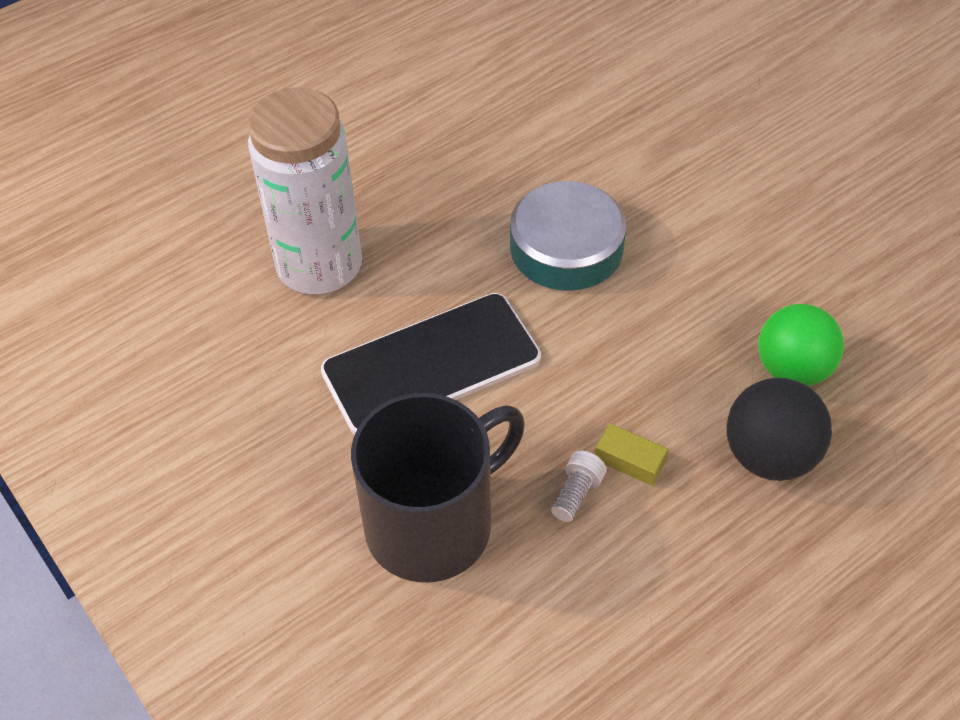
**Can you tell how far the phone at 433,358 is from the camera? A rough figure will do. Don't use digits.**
thirty-six inches

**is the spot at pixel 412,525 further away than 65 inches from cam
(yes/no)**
no

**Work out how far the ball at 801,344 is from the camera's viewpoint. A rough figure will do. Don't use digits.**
thirty-four inches

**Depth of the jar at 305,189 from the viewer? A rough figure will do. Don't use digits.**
thirty-four inches

